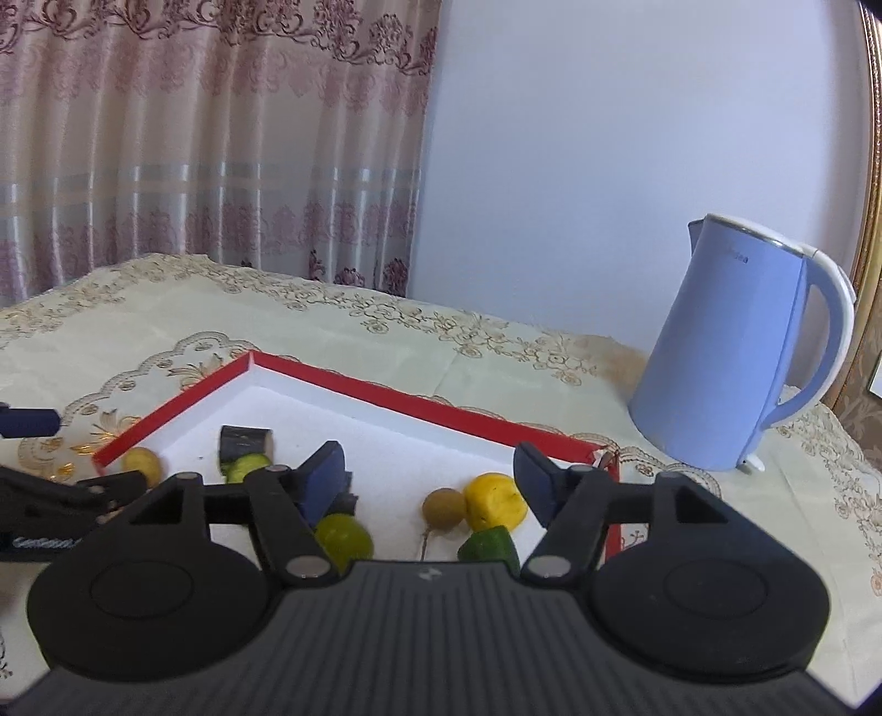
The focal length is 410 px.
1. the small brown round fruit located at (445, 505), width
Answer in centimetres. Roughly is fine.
3 cm
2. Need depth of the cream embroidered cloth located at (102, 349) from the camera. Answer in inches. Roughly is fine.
15 in
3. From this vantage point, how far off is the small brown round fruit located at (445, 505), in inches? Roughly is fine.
10 in
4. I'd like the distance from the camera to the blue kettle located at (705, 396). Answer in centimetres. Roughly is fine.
32 cm
